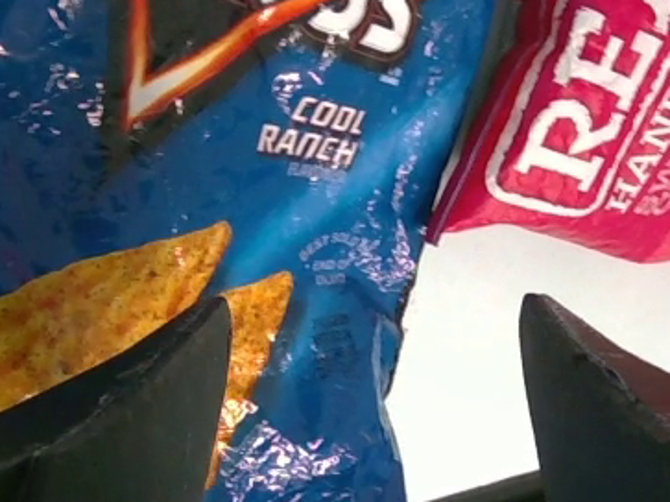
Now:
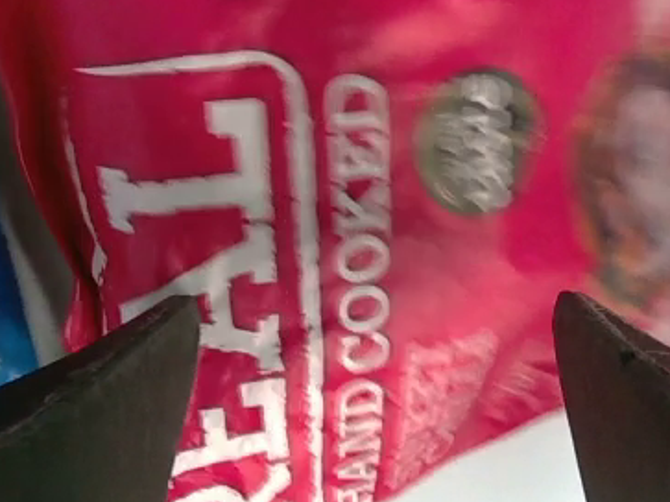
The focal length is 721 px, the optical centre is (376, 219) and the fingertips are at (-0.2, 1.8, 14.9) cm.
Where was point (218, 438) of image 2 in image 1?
[607, 64]
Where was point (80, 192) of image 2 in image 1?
out of view
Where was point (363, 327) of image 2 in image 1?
out of view
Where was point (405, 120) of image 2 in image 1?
out of view
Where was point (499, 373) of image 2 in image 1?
out of view
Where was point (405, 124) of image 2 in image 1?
out of view
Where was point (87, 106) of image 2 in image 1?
out of view
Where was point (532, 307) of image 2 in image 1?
out of view
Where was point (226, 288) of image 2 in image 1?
out of view
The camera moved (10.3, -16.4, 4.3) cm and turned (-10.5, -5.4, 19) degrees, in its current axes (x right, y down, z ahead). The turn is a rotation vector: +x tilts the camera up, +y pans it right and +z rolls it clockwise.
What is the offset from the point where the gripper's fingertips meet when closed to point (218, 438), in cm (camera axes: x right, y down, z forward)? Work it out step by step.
In image 1: (607, 64)
Lens distortion: small
Without the rotation = (607, 64) rotated by (10.5, 5.4, -19) degrees = (609, -175)
Disparity in y = -175 - 438 = -613 px
Pixels from centre = -175 - 219 = -394 px
Depth = (focal length · move down - pixels from centre · move ahead) / disparity = (721 · (-16.4) - (-394) · 4.3) / (-613) = (-11824.4 - (-1694.2)) / (-613) = -10130.2 / (-613) = 16.5 cm
Right of the camera = (x - centre x) · depth / focal length = (218 - 376) · 16.5 / 721 = -3.6 cm
Down from the camera = (y - centre y) · depth / focal length = (438 - 219) · 16.5 / 721 = 5.0 cm
From the fingertips = (right, down, depth) - fingertips = (-3.6, 5.0, 16.5) - (-0.2, 1.8, 14.9) = (-3.4, 3.2, 1.6) cm
Between the fingers? no
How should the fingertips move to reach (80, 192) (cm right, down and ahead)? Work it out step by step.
In image 1: out of view, so can't triangulate
Depth ≈ 14.6 cm
Right of the camera = (x - centre x) · depth / focal length = (80 - 376) · 14.6 / 721 = -6.0 cm
Down from the camera = (y - centre y) · depth / focal length = (192 - 219) · 14.6 / 721 = -0.5 cm
From the fingertips = (right, down, depth) - fingertips = (-6.0, -0.5, 14.6) - (-0.2, 1.8, 14.9) = (-5.8, -2.3, -0.3) cm
Between the fingers? no
